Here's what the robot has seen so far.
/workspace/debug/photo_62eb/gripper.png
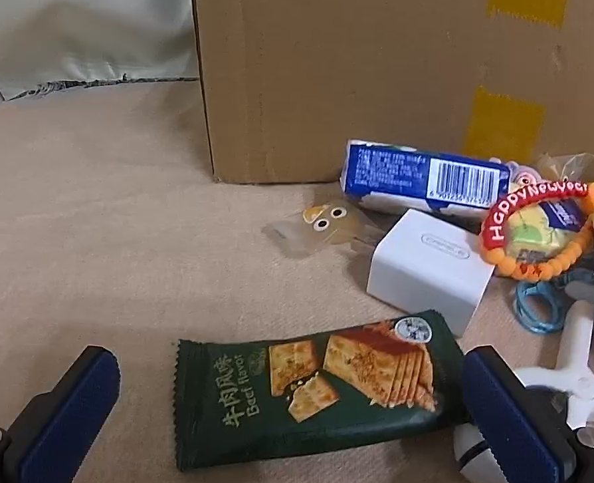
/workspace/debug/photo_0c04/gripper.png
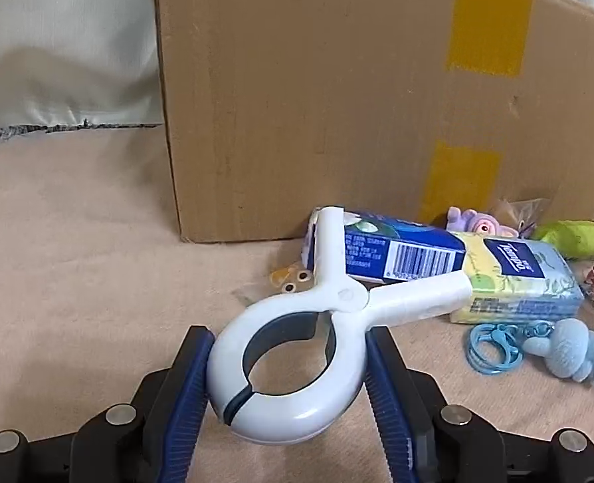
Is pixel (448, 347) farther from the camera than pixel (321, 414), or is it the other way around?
pixel (448, 347)
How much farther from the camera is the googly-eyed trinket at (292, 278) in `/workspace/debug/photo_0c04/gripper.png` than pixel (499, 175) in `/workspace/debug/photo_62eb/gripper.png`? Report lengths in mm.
34
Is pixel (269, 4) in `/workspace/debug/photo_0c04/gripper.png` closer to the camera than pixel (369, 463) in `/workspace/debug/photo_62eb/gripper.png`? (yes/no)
No.
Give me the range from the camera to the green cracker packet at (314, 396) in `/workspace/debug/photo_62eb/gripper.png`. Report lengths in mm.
112
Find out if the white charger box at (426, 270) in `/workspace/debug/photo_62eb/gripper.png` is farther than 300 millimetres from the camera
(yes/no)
No.
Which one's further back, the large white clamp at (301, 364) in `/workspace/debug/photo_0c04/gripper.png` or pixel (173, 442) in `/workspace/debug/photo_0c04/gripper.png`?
large white clamp at (301, 364) in `/workspace/debug/photo_0c04/gripper.png`
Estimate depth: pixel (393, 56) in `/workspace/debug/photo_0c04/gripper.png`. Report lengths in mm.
182
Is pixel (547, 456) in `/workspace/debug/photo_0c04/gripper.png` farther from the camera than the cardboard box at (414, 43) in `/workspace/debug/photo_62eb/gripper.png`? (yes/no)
No.
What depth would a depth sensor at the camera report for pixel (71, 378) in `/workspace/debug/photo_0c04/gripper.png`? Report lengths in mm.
149
